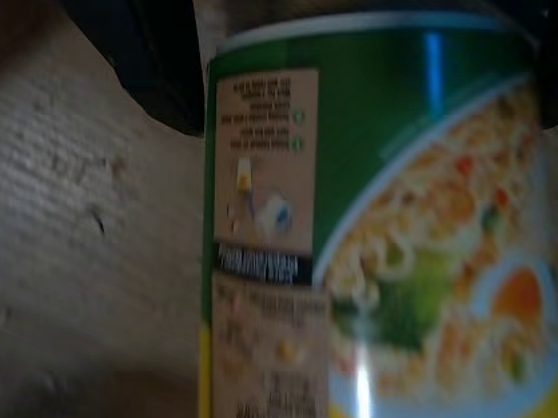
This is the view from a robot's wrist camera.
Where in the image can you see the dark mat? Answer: There isn't a dark mat in this view.
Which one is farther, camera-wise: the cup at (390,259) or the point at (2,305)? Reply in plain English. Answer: The more distant is the point at (2,305).
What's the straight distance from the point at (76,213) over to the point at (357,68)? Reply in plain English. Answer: About 86 millimetres apart.
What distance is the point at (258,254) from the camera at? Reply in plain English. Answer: Roughly 89 millimetres from the viewpoint.
